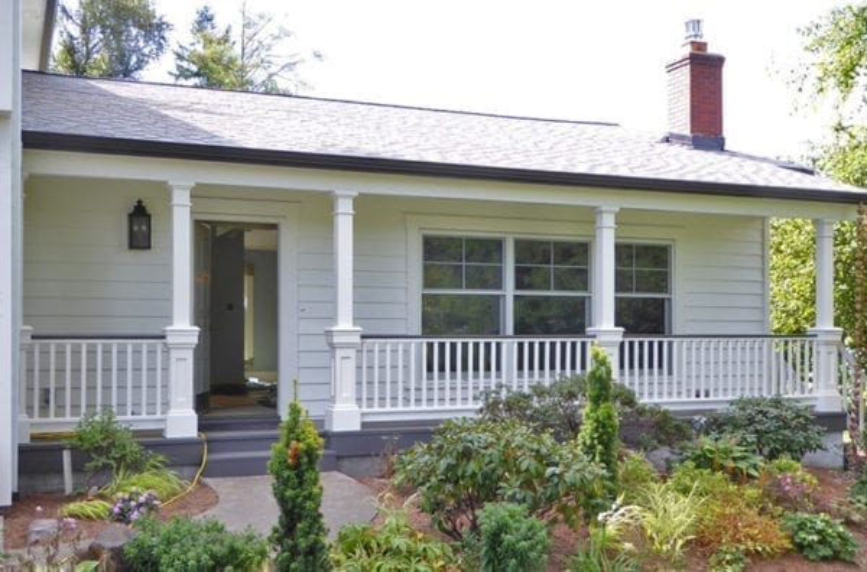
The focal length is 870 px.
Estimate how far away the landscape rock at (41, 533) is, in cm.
584.4
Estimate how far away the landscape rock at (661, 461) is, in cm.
918.0
